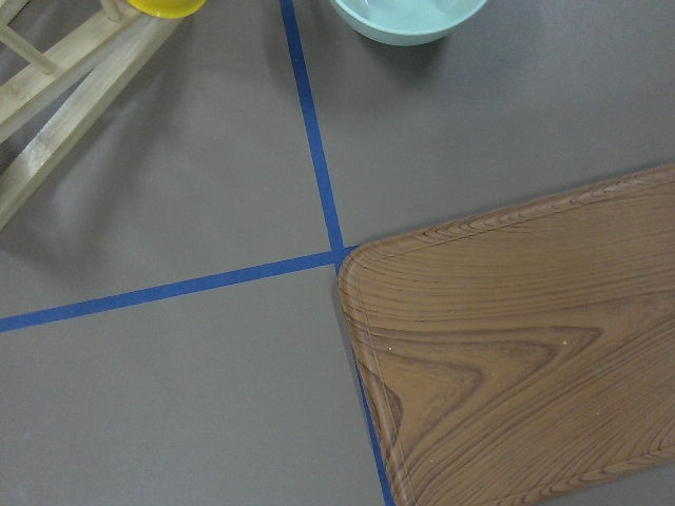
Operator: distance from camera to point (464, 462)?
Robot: Point (464, 462) sits about 0.355 m away.
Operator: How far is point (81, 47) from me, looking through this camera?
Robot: Looks like 0.314 m.
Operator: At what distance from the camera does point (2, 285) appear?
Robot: The camera is 0.362 m from point (2, 285).
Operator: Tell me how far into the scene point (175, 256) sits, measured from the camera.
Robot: It's 0.368 m away.
